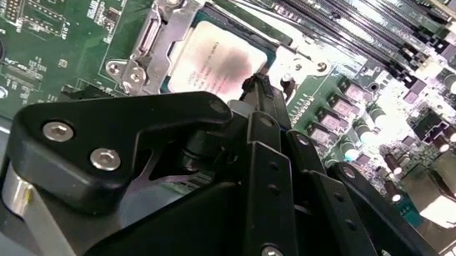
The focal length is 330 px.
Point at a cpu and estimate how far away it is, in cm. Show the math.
Pixel: (211, 64)
Opposite edges: (181, 49), (240, 86)
Size in pixels = √((240 - 181)² + (86 - 49)²) = 70 px
Real size ≈ 3.5 cm
Depth = focal length × real size / size in pixels = 330 × 3.5 / 70 = 16.5 cm
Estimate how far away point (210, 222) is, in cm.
7.6
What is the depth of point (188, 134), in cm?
10.8
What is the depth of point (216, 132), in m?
0.112
